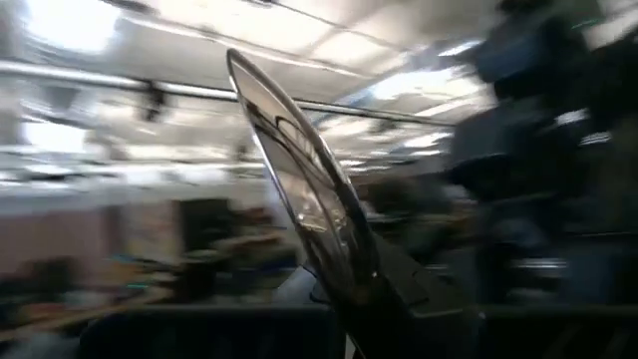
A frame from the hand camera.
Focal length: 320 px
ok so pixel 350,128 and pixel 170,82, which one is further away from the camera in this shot pixel 350,128
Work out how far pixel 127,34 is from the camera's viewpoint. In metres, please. 2.35
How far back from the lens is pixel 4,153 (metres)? 3.06
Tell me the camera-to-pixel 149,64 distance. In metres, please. 2.64
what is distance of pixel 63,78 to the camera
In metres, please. 2.54
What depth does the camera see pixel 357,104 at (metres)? 3.59
